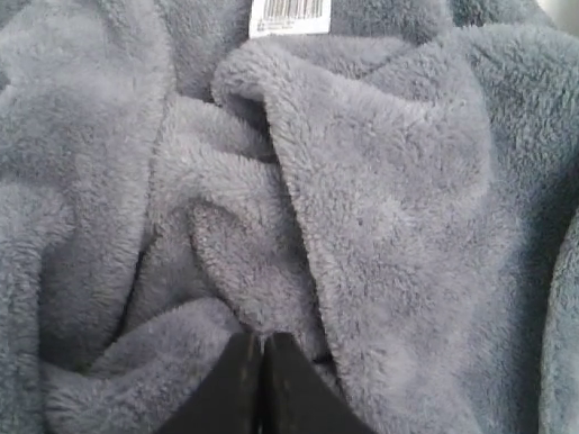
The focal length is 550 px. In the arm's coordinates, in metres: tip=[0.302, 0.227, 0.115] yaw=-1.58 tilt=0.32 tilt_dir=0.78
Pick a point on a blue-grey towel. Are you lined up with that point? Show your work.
Blue-grey towel: pixel (136, 182)
Spot straight below the gripper: (305, 312)
Offset right in the picture ≈ -0.062 m
Offset up in the picture ≈ 0.044 m
Picture right, in the arm's axes = (cos(yaw), sin(yaw)) = (cos(-1.58), sin(-1.58)) = (-0.009, -1.000)
Picture up, in the arm's axes = (-sin(yaw), cos(yaw)) = (1.000, -0.009)
Move = offset right × picture right + offset up × picture up = -0.062 × (-0.009, -1.000) + 0.044 × (1.000, -0.009) = (0.045, 0.062) m
Target = tip + move = (0.302, 0.227) + (0.045, 0.062) = (0.347, 0.289) m
Distance to move = √(0.045² + 0.062²) = 0.077 m
Lined up (within 0.02 m)? 0.077 ≥ 0.02, so no
